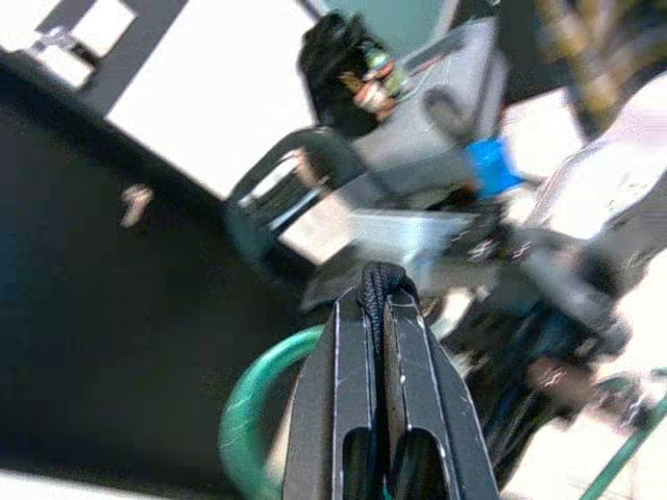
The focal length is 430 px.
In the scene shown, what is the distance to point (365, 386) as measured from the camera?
0.238 feet

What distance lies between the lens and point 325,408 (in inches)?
2.75

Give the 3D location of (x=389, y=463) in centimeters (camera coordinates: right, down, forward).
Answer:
(0.9, 3.5, 6.9)

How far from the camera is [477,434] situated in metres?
0.067

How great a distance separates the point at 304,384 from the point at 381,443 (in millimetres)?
17

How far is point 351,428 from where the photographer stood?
0.217 feet

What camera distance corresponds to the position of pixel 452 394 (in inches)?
2.84

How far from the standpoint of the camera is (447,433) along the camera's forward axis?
0.066 meters

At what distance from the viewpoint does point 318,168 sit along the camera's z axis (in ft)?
3.162

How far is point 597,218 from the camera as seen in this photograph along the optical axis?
0.184m

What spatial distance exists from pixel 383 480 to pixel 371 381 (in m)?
0.015

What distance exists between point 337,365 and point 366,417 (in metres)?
0.011

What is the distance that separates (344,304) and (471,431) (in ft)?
0.120

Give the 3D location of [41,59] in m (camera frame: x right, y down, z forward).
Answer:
(-0.632, -0.405, 0.909)

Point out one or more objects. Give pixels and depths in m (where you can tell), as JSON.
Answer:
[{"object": "black fabric", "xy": [377, 293], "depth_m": 0.094}, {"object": "teal hook", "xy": [245, 413]}]
